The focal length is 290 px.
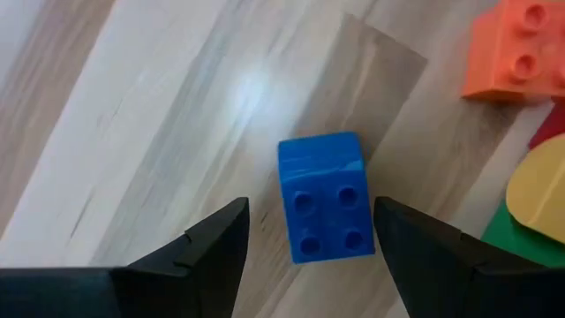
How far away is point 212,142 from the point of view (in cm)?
12.7

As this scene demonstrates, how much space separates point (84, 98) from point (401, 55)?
141 millimetres

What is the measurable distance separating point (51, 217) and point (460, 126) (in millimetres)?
190

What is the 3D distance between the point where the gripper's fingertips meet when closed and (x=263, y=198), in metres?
0.027

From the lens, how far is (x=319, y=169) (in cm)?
10.4

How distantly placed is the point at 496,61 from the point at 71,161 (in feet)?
0.590

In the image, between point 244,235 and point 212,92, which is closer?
point 244,235

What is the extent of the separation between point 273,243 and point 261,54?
0.083 meters

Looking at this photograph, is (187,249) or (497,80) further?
(497,80)

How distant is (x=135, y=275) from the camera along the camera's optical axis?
39 mm

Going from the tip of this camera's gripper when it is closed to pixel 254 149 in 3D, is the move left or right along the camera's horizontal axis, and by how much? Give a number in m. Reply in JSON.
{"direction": "left", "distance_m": 0.024}

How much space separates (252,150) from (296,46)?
48 millimetres

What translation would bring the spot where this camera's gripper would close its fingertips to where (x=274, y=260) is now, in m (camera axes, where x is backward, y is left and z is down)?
(-0.021, 0.015, 0.026)

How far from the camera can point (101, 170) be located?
0.131 m

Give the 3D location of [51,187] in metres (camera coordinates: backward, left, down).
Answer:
(-0.133, 0.110, 0.012)

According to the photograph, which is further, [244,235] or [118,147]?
[118,147]

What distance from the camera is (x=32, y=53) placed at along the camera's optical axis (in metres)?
0.127

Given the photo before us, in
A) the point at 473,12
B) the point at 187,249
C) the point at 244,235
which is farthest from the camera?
the point at 473,12

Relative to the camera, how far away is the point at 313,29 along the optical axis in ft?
0.395

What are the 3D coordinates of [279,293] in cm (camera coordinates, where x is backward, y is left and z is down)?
(-13.2, 0.3, 6.1)

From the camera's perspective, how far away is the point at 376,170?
124 millimetres

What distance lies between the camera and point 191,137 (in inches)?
5.00

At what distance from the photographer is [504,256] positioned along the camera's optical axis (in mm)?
62

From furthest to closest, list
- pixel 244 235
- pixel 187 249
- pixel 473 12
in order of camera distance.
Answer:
pixel 473 12
pixel 244 235
pixel 187 249

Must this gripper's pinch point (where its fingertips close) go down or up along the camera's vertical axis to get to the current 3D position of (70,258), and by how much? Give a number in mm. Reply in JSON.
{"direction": "down", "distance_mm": 27}

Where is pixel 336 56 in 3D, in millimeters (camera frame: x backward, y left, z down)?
(-121, -22, -45)
